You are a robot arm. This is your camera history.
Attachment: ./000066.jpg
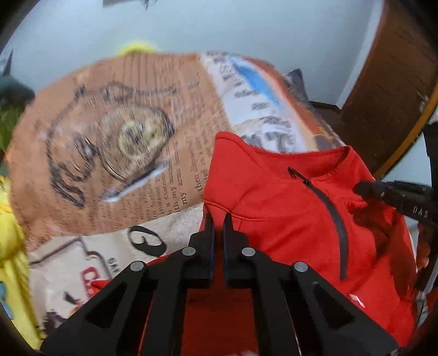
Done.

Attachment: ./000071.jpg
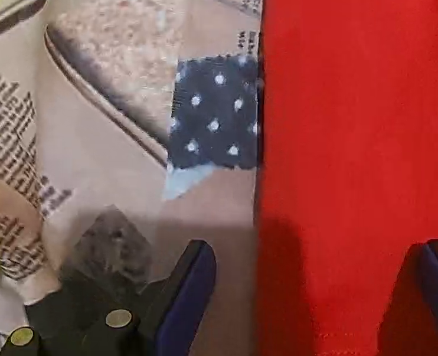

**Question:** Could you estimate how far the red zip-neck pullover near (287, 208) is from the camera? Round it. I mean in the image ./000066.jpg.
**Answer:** 14 centimetres

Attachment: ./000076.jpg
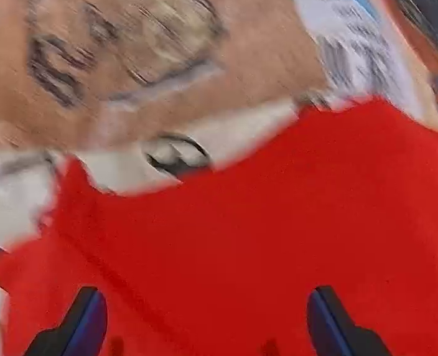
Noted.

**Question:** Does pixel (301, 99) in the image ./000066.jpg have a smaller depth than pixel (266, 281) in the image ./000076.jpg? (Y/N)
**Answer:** N

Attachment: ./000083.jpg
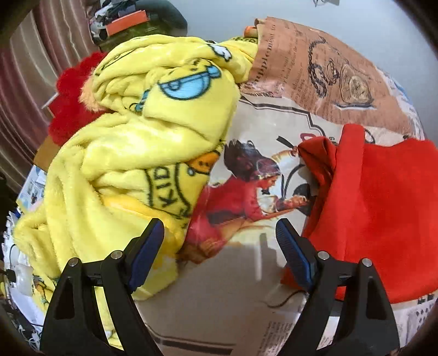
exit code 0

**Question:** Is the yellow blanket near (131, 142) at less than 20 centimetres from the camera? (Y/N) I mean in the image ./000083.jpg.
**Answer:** Y

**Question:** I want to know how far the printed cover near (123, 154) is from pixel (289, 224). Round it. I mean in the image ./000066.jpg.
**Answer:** 23 centimetres

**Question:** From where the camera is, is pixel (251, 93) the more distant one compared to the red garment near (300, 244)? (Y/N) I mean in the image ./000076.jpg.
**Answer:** Y

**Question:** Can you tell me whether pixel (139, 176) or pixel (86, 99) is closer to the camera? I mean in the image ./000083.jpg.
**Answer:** pixel (139, 176)

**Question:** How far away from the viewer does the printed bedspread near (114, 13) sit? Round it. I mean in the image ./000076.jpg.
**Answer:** 36 centimetres

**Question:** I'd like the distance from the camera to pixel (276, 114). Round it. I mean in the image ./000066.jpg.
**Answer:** 25 centimetres

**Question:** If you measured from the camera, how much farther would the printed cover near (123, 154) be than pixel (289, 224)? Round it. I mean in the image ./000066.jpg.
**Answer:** 9 centimetres

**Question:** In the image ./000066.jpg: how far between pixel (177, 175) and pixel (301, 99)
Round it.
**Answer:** 39 centimetres

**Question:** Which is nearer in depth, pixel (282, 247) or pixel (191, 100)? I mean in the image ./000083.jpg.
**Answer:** pixel (282, 247)

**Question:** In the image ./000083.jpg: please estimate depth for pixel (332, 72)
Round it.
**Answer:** 25 centimetres

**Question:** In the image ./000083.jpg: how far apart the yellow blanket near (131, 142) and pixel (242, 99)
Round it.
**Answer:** 19 centimetres

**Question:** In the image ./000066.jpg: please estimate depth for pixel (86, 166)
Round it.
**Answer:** 18 centimetres

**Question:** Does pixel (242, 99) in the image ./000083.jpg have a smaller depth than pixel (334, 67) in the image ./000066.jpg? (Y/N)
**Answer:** Y

